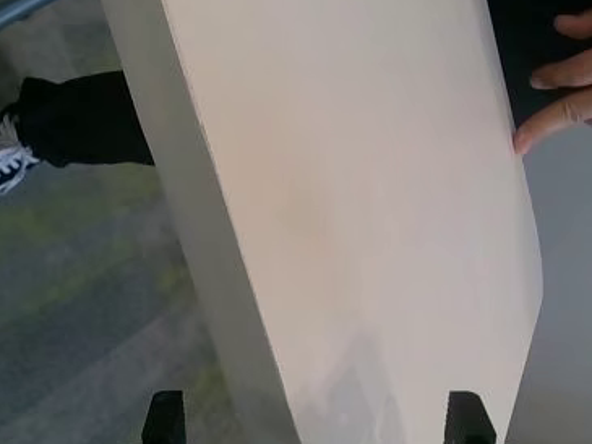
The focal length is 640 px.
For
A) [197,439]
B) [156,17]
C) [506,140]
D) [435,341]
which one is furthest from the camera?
[197,439]

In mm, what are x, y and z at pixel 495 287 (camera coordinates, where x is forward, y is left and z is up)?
(355, -109, -36)

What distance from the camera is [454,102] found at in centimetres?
33.9

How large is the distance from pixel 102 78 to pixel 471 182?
661 mm

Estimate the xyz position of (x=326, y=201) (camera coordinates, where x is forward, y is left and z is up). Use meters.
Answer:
(0.194, -0.009, 0.006)

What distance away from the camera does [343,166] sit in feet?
0.682

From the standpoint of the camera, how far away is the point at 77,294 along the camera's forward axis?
1.080 meters

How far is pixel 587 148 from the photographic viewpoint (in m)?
1.245

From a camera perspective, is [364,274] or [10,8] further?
[10,8]

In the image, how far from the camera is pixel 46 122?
887 millimetres

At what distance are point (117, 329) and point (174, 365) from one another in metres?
0.164

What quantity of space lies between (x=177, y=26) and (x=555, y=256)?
1.322 metres

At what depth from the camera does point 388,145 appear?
24.6 centimetres

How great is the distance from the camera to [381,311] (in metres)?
0.219

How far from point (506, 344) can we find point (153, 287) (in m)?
0.975

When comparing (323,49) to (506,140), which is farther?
(506,140)

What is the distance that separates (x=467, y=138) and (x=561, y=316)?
1.145 meters

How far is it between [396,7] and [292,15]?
102mm

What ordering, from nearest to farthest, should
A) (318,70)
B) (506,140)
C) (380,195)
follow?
1. (318,70)
2. (380,195)
3. (506,140)

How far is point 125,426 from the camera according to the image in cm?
112.2

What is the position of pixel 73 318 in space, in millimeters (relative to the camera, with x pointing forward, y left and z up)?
(1064, 376, -163)

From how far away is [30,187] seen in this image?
1.035 m

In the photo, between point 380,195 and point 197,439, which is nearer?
point 380,195
